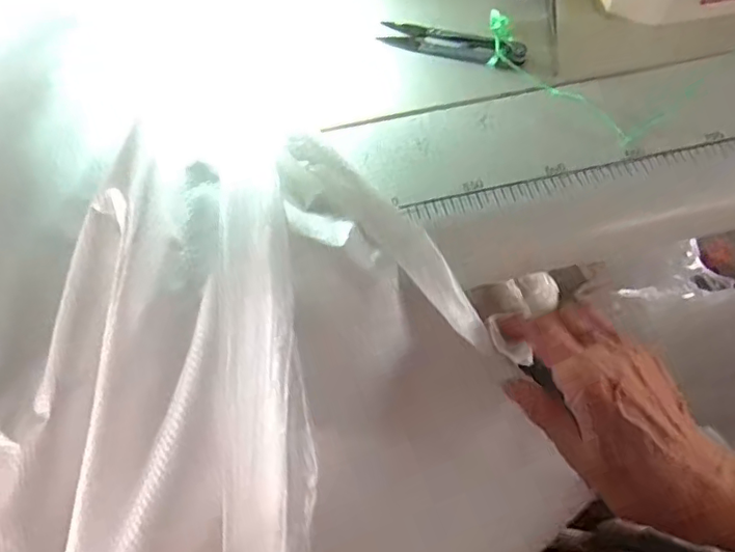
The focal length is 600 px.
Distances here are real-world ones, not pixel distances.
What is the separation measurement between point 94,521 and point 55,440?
0.044 meters

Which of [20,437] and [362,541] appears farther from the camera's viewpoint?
[362,541]

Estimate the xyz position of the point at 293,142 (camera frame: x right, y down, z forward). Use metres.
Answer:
(-0.042, -0.076, 0.339)

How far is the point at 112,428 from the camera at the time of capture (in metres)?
0.260

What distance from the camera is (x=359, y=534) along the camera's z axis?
0.341 metres

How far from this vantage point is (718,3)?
391mm

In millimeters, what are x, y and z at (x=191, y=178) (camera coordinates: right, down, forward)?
(-93, -51, 315)

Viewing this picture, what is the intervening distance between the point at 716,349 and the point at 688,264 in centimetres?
12.8

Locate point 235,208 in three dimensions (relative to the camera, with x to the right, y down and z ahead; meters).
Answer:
(-0.065, -0.033, 0.293)

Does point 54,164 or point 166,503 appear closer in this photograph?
point 166,503

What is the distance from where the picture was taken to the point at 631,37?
1.303ft

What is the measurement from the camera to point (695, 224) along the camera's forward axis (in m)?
0.794

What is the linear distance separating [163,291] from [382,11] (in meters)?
0.248

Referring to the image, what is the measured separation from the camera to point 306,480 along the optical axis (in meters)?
0.235

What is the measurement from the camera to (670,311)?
2.741ft

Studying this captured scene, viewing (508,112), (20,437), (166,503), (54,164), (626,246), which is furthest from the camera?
(626,246)

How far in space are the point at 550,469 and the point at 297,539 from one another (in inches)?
6.49

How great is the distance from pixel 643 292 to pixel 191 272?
0.733 m

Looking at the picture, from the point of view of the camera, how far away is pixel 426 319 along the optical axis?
0.331m

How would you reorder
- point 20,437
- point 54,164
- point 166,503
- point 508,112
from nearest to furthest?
point 166,503, point 20,437, point 54,164, point 508,112

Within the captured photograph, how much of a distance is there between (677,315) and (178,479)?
77.8 cm

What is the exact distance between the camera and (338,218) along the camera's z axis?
33.0 centimetres
